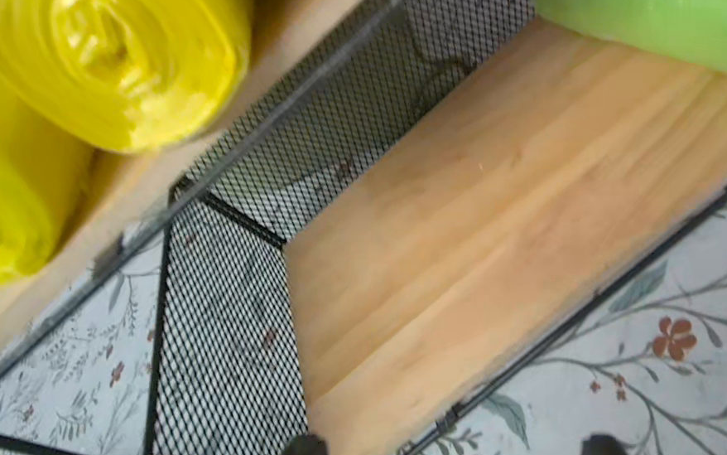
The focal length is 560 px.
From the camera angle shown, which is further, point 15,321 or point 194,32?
point 15,321

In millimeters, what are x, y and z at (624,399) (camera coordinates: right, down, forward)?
(100, 60, 205)

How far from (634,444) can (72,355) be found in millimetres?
496

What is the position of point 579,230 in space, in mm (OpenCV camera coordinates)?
(93, 1, 227)

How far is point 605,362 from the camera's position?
0.215 metres

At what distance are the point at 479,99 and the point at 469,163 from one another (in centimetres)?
4.2

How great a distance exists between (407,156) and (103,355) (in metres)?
0.325

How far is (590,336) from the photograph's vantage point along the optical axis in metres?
0.223

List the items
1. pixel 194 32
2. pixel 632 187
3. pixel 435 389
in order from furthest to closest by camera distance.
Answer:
pixel 435 389 > pixel 632 187 > pixel 194 32

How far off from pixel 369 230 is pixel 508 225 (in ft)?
0.306

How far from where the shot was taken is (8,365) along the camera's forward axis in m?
0.171

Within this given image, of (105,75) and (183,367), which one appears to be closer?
(105,75)

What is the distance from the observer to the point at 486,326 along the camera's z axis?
0.241m

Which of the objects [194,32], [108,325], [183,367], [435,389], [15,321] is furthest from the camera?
[108,325]

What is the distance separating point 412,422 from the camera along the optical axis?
0.817ft

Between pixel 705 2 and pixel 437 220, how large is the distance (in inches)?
6.16

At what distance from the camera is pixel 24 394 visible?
58.1cm

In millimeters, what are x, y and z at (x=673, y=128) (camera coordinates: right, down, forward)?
(131, -38, 214)

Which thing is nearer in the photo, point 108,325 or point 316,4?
point 316,4

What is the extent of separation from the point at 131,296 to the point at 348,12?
455 millimetres

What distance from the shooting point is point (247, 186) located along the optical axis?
1.375 ft

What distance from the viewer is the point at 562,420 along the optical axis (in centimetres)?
22.0

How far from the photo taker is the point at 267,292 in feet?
1.296
